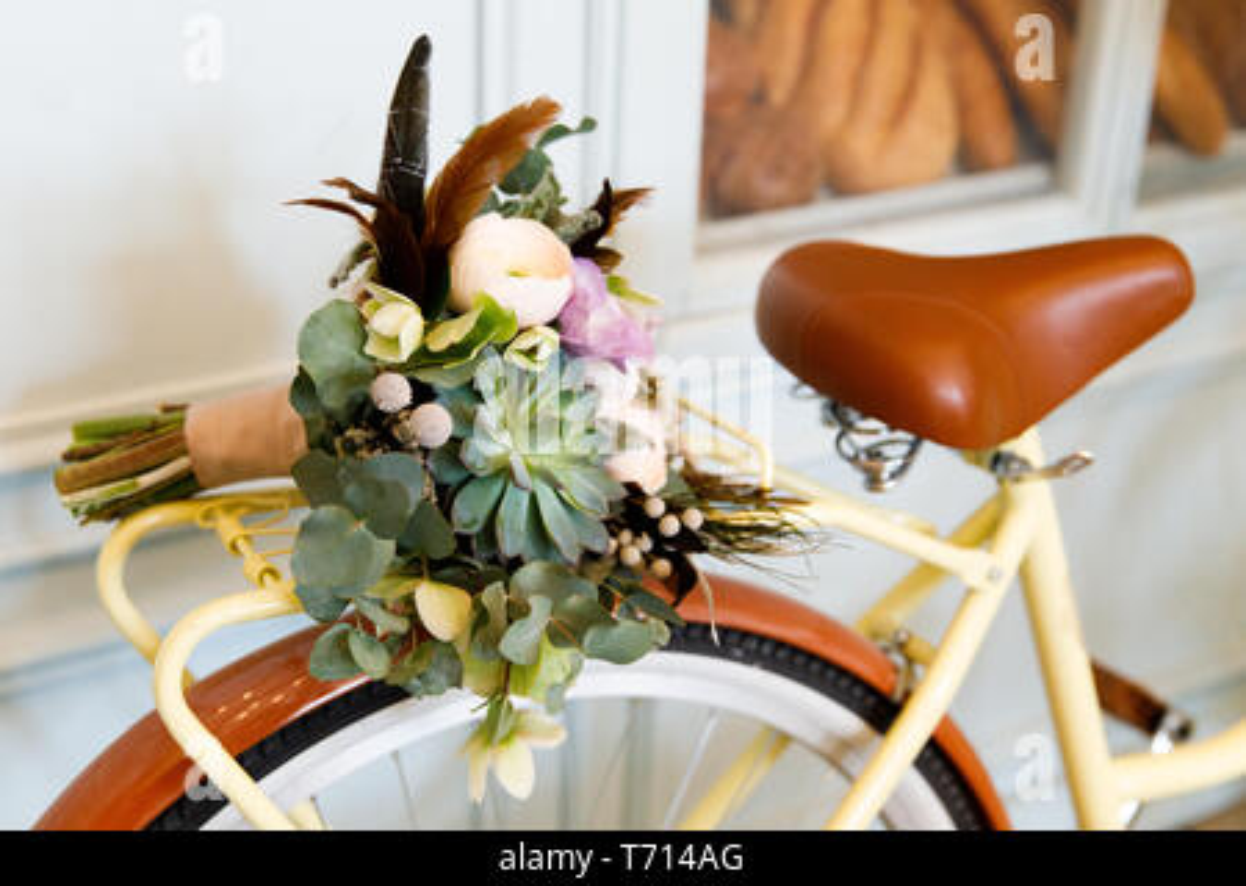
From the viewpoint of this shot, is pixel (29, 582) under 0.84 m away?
No
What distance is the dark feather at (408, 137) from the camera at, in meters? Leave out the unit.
1.07
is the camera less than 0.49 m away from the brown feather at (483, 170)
No
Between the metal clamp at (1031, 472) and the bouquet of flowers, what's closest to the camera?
bouquet of flowers
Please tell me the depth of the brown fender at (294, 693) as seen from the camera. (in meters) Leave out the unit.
1.20
